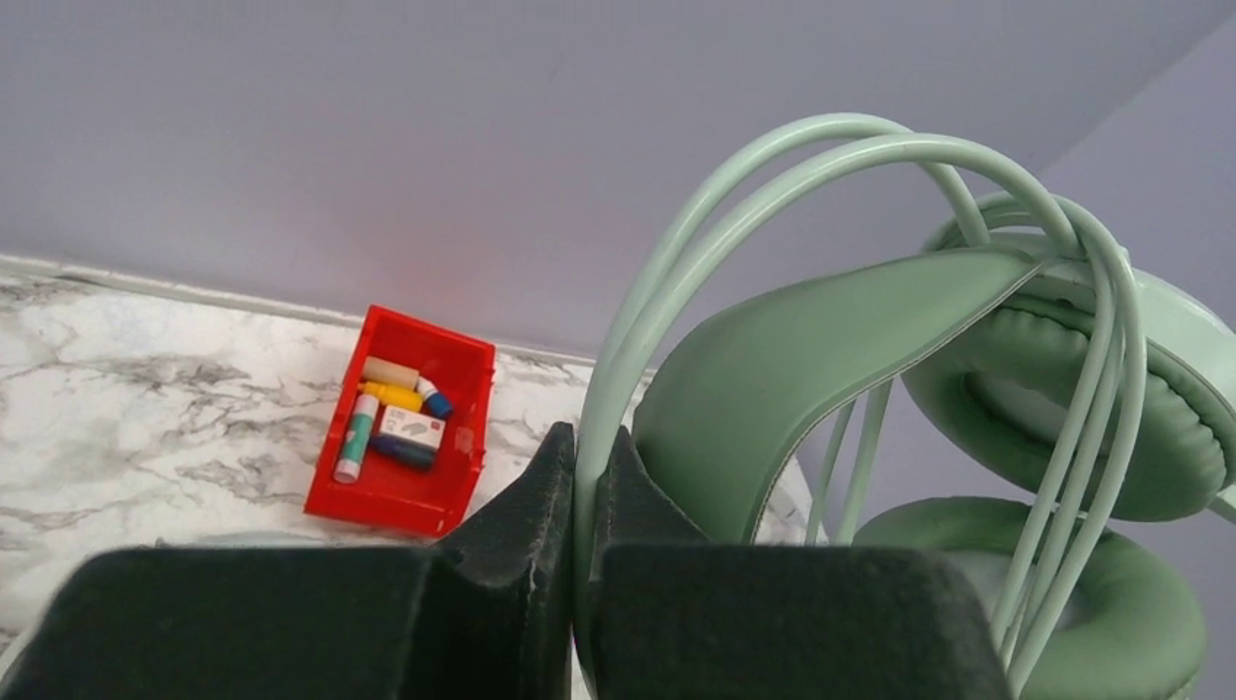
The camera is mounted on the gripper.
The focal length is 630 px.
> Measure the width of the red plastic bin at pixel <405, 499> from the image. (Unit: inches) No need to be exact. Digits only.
5
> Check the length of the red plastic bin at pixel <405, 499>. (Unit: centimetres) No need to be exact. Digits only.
18
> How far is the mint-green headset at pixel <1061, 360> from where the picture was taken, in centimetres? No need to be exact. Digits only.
17
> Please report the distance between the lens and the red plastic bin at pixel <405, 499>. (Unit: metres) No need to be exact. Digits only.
0.51
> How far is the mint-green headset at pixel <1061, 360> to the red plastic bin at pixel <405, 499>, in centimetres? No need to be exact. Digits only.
46
